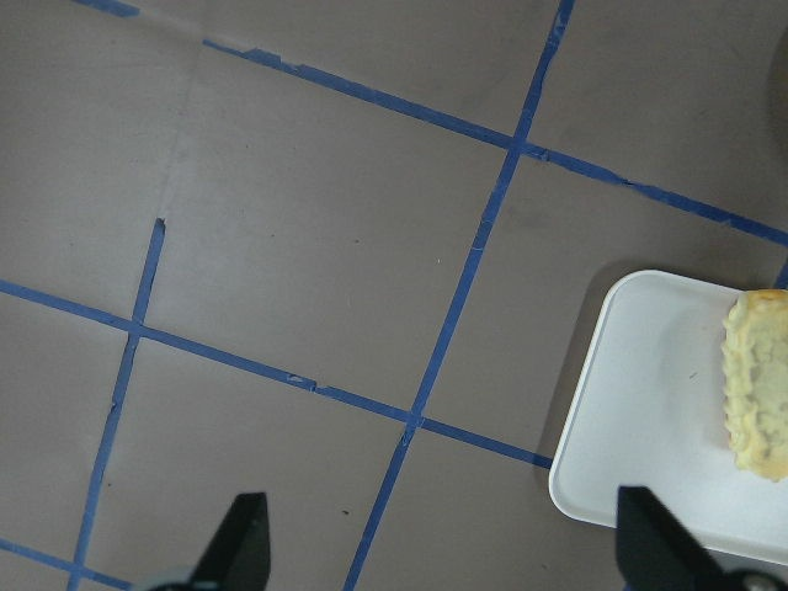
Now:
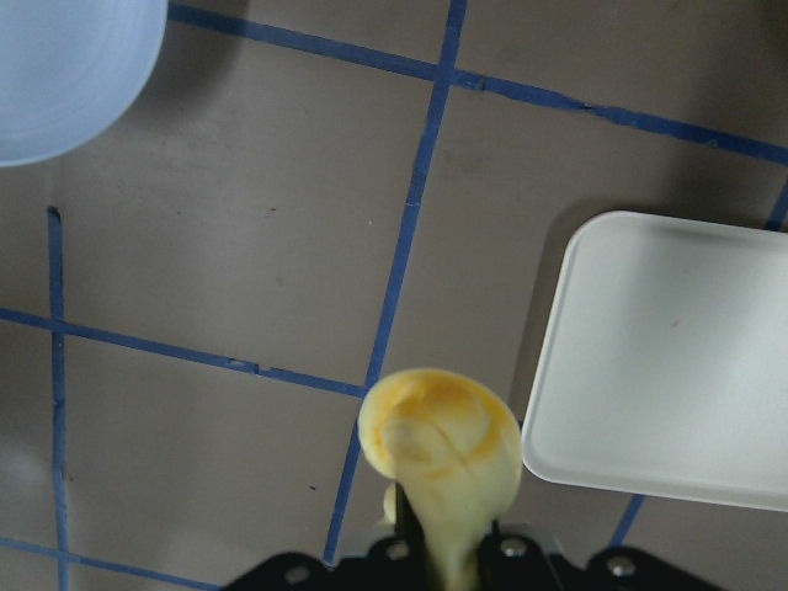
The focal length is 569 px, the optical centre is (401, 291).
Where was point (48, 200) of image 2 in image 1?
[158, 212]
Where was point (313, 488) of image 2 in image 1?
[346, 512]
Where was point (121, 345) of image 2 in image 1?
[192, 352]
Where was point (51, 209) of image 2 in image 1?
[158, 221]
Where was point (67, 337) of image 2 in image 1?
[141, 340]
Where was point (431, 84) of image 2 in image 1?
[505, 151]
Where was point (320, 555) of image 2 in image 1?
[340, 586]
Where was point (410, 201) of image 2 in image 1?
[476, 245]
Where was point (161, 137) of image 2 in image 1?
[272, 169]
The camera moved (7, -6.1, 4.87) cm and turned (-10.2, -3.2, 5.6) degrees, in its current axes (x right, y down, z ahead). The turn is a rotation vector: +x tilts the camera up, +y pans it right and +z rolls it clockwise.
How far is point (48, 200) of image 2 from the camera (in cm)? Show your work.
In image 1: (158, 212)
Lens distortion: small
Without the rotation = (158, 212) rotated by (10.2, 3.2, -5.6) degrees = (175, 132)
Parallax in x = 175 - 48 = 127 px
Pixels from centre = 175 - 401 = -226 px
Depth = (focal length × move right - pixels from centre × move ahead) / parallax = (569 × 7 - (-226) × 4.87) / 127 = (3983 - (-1100.62)) / 127 = 5083.62 / 127 = 40.0 cm
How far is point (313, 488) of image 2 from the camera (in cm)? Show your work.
In image 1: (346, 512)
Lens distortion: small
Without the rotation = (346, 512) rotated by (10.2, 3.2, -5.6) degrees = (396, 404)
Parallax in y = 404 - 488 = -84 px
Pixels from centre = 404 - 291 = 113 px
Depth = (focal length × move down - pixels from centre × move ahead) / parallax = (569 × (-6.1) - 113 × 4.87) / (-84) = (-3470.9 - 550.31) / (-84) = -4021.21 / (-84) = 47.9 cm
